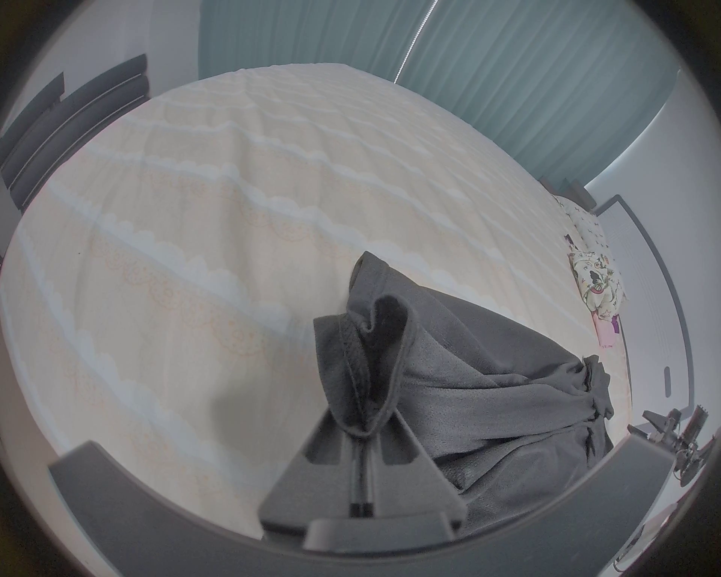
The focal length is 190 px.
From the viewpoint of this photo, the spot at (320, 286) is 4.6 inches away.
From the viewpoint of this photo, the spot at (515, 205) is 13.4 inches away.
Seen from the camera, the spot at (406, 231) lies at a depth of 6.4 inches.
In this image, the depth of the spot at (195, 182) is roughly 4.5 inches.
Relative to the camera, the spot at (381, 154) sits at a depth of 8.2 inches.
